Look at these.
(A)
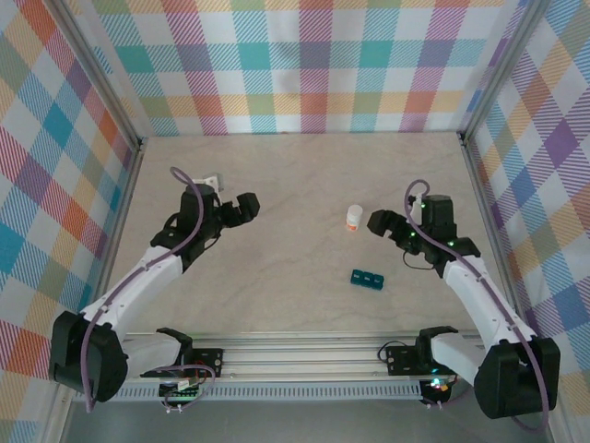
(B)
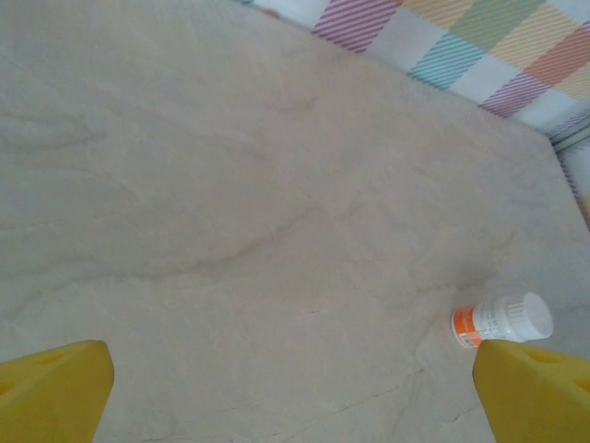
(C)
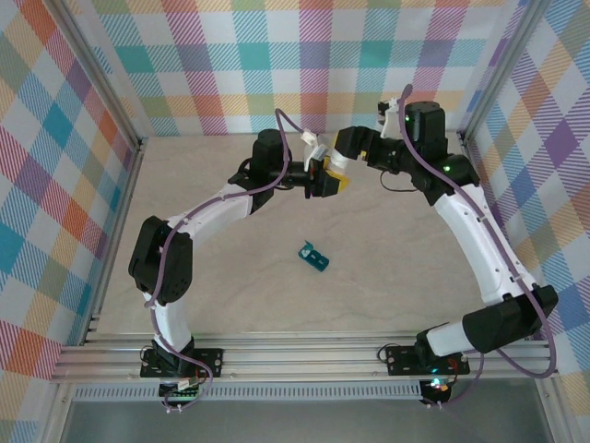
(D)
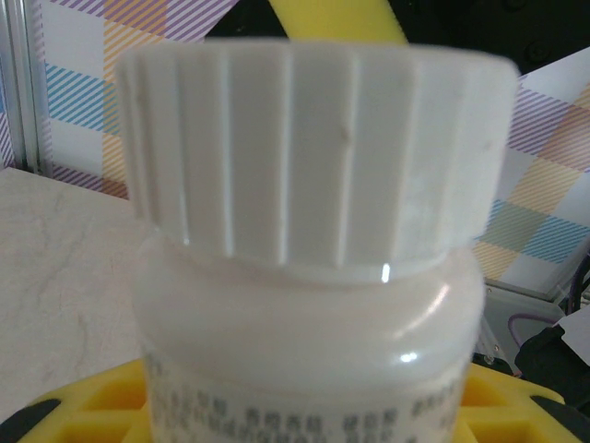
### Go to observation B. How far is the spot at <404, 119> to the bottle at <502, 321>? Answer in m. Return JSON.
{"result_m": 0.293}

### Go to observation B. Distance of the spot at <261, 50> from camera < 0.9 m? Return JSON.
{"result": true}

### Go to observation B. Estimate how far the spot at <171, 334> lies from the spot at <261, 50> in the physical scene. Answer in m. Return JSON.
{"result_m": 0.331}

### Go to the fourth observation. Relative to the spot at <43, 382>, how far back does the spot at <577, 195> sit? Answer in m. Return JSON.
{"result_m": 0.274}

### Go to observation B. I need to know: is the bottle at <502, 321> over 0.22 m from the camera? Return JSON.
{"result": true}

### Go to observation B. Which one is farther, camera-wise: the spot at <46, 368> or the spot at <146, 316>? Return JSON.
{"result": "spot at <146, 316>"}

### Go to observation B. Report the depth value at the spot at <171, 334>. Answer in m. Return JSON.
{"result_m": 0.254}

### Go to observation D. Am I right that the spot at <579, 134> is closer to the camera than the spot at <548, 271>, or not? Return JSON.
{"result": true}

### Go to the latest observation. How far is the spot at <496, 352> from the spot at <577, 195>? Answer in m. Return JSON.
{"result_m": 0.306}

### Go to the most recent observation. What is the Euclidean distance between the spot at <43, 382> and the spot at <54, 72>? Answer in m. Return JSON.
{"result_m": 0.469}

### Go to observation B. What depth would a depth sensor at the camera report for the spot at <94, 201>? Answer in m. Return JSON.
{"result_m": 0.266}

